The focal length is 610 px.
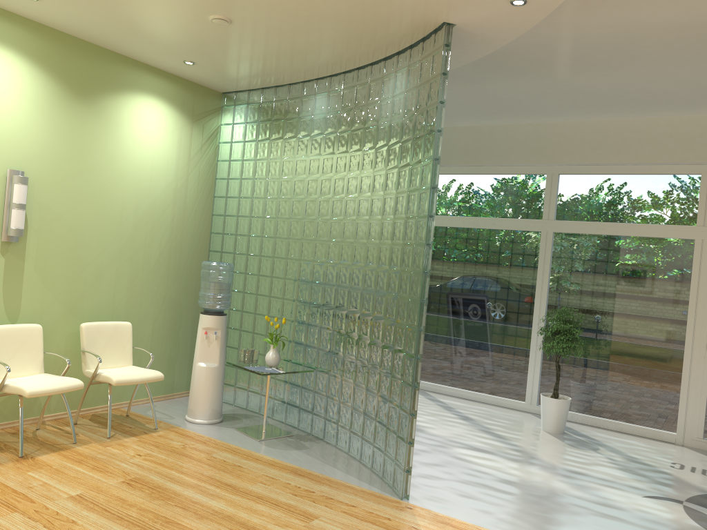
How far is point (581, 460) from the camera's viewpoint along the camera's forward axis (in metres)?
5.63

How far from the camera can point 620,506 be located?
4.55 m

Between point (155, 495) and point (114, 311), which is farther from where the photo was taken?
point (114, 311)

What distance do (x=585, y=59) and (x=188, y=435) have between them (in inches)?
183

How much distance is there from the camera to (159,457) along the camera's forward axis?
4694mm

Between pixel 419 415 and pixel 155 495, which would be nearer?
pixel 155 495

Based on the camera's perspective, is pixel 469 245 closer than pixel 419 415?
No

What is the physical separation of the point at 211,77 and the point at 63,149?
1655 mm

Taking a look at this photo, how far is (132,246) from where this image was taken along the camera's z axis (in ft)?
19.5

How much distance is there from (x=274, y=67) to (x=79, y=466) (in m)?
3.71

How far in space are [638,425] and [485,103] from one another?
3.94 metres

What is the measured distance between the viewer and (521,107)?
6.78 meters

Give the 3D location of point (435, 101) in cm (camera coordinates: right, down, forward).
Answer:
(58, -115, 431)

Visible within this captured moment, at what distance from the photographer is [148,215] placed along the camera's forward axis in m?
6.08

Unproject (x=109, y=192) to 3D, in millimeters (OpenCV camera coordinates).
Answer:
(-2269, -671, 5692)

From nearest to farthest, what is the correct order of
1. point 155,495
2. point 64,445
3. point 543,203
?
point 155,495 < point 64,445 < point 543,203

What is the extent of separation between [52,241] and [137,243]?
87 centimetres

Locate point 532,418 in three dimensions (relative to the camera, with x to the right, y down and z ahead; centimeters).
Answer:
(208, 179, 711)

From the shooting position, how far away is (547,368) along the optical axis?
24.1ft

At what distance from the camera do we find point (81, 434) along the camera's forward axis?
5.08 meters

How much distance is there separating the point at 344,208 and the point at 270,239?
43.6 inches

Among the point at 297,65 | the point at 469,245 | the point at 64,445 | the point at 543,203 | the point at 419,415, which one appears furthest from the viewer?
the point at 469,245

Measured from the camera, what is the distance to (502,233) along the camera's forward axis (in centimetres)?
771
